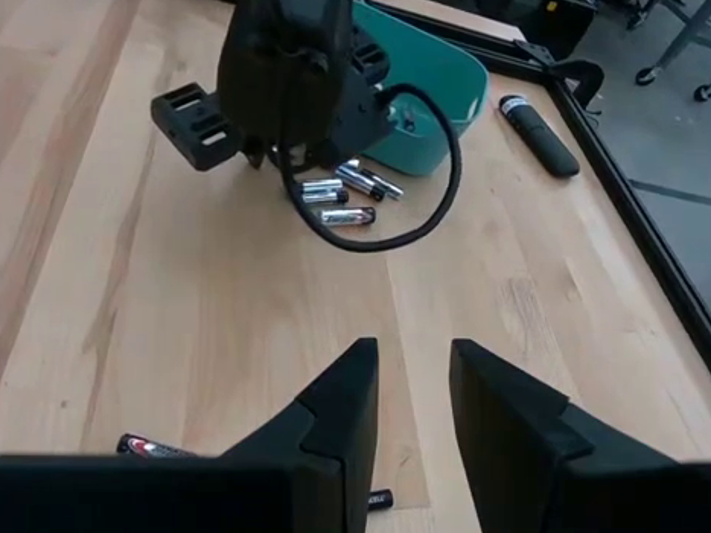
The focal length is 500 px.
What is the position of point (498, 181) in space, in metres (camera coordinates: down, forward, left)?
(-0.089, 0.517, -0.152)

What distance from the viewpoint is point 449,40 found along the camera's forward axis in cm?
69.4

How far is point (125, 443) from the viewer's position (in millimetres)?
255

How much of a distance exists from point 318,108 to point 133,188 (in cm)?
19.3

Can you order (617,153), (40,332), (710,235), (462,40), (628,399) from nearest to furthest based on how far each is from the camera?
1. (40,332)
2. (628,399)
3. (462,40)
4. (710,235)
5. (617,153)

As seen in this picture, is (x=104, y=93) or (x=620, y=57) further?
(x=620, y=57)

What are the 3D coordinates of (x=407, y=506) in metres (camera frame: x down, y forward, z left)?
(0.139, 0.283, -0.030)

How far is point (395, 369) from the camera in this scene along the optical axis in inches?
13.29

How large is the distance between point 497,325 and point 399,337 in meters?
0.09

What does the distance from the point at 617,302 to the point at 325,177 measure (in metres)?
0.29

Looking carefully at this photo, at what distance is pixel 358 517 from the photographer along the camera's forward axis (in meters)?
0.07

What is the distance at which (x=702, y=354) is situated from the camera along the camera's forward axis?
0.44 metres

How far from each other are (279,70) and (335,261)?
0.589ft

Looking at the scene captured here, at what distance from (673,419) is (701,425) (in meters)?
0.03

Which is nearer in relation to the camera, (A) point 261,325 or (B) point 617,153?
(A) point 261,325

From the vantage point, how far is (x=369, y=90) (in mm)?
329

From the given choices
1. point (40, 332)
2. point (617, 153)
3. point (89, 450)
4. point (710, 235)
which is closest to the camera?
point (89, 450)

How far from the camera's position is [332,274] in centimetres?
37.3

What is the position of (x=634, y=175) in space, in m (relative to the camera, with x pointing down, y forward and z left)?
(-0.451, 2.404, -1.390)

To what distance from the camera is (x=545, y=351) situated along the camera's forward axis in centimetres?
38.9

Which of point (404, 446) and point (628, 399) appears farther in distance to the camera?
point (628, 399)

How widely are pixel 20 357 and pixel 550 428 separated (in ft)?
0.97

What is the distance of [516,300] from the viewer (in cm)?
41.5
